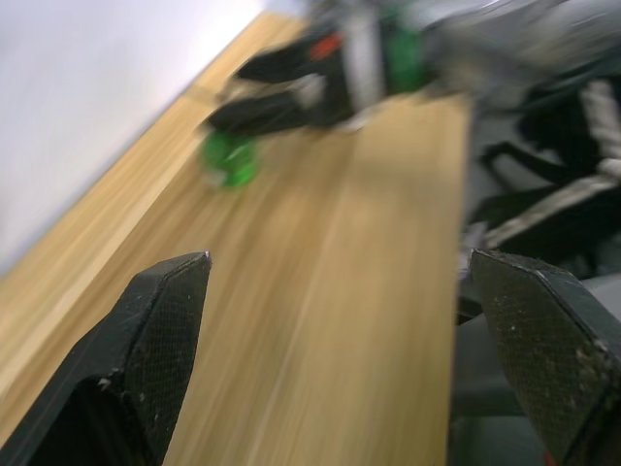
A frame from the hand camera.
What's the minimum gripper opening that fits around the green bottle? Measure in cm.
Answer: approximately 4.3 cm
